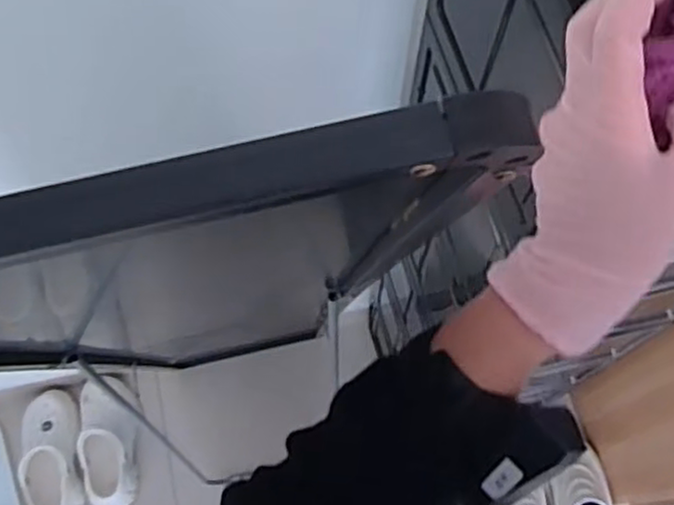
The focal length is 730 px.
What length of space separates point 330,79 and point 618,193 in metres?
0.489

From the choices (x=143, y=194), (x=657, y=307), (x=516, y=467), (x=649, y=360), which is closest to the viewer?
(x=143, y=194)

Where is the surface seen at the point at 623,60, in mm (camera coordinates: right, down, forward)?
(121, -81, 314)

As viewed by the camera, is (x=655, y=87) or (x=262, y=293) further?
(x=262, y=293)

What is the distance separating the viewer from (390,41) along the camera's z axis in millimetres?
732

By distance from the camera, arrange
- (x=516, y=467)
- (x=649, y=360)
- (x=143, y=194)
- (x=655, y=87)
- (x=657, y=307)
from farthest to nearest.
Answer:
(x=649, y=360), (x=657, y=307), (x=516, y=467), (x=655, y=87), (x=143, y=194)

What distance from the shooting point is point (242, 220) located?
117.8 cm

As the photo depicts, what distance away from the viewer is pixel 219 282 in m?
1.194

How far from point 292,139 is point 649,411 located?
3.896 feet

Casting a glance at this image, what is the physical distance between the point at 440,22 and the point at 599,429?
0.985 metres

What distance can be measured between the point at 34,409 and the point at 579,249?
1.300 metres

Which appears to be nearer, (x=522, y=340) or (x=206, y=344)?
(x=522, y=340)

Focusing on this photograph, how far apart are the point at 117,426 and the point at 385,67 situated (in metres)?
0.967

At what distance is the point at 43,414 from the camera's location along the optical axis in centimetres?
138.4

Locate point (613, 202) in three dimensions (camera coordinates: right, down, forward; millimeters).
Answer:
(121, -22, 324)

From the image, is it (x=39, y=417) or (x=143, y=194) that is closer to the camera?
(x=143, y=194)

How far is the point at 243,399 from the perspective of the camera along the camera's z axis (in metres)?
1.537

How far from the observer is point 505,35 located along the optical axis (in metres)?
0.525

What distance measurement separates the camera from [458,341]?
0.379 meters

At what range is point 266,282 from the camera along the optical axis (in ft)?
3.963

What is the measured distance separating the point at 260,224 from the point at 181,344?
0.800ft

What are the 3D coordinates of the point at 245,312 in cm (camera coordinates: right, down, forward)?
(-15.4, 10.0, 121.6)

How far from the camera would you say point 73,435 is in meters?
1.355
